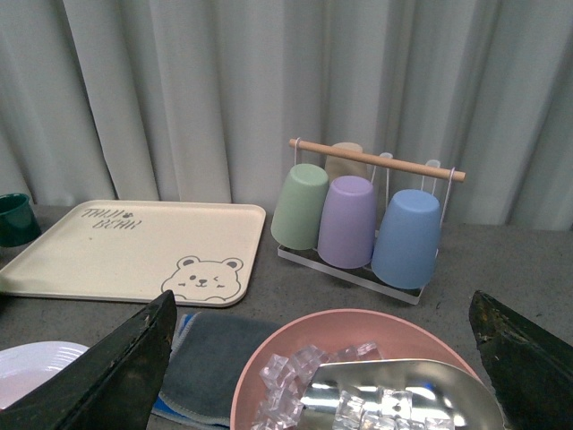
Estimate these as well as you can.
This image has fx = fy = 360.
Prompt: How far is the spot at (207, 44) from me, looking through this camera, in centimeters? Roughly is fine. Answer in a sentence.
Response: The distance between the lens and the spot at (207, 44) is 54 centimeters.

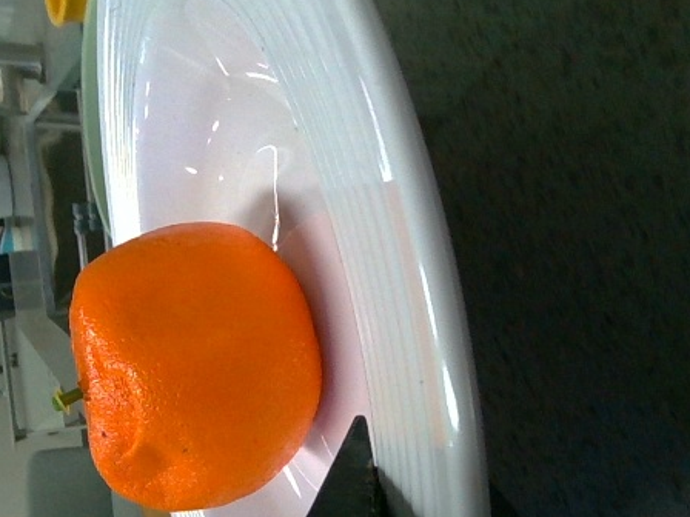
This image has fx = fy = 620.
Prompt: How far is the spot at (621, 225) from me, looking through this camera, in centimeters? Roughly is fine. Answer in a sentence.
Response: The distance between the lens and the spot at (621, 225) is 14 centimeters.

